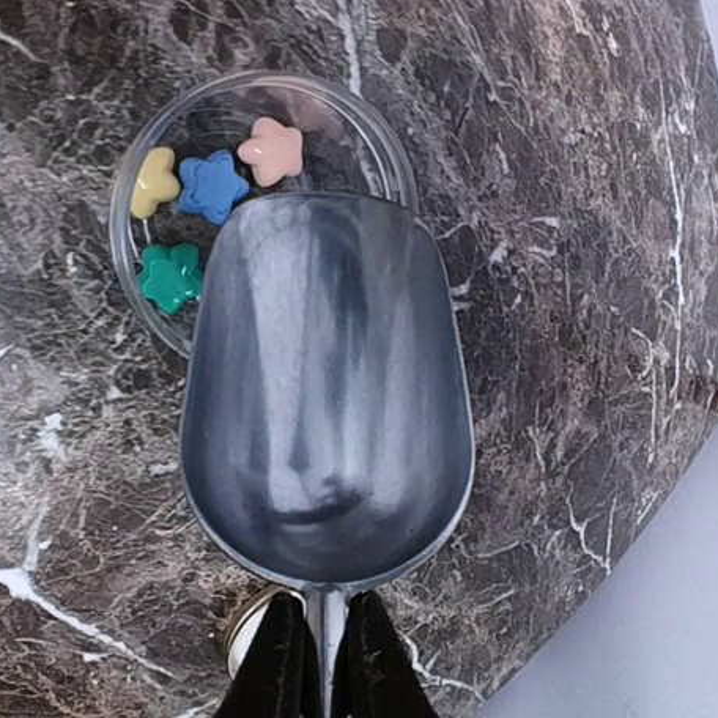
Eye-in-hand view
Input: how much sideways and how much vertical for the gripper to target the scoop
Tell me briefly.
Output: Move 0 inches right and 1 inch up.
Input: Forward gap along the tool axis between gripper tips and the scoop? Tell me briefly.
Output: About 1 inch.
